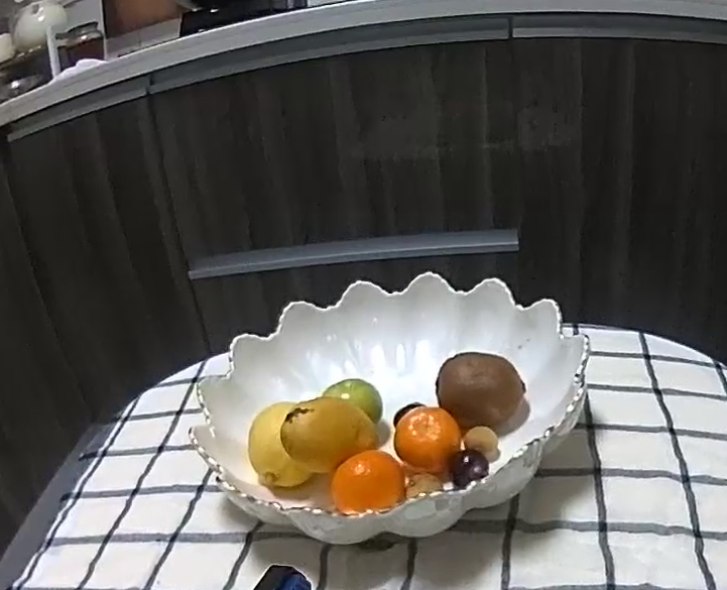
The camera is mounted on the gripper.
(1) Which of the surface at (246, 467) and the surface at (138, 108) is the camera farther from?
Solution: surface at (138, 108)
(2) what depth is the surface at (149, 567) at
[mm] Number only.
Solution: 388
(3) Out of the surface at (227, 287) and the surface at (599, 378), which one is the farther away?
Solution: surface at (227, 287)
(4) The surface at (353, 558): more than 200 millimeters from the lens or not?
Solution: Yes
